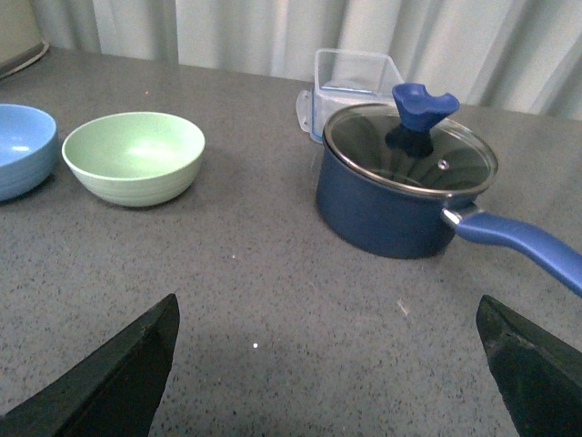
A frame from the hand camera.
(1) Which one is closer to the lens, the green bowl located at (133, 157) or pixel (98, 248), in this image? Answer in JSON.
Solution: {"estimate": "pixel (98, 248)"}
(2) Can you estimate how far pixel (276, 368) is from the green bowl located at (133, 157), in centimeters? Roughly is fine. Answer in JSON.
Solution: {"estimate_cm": 29}
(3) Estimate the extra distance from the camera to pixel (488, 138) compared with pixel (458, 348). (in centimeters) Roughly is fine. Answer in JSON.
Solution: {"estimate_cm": 31}
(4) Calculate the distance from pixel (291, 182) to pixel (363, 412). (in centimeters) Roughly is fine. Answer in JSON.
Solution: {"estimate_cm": 27}
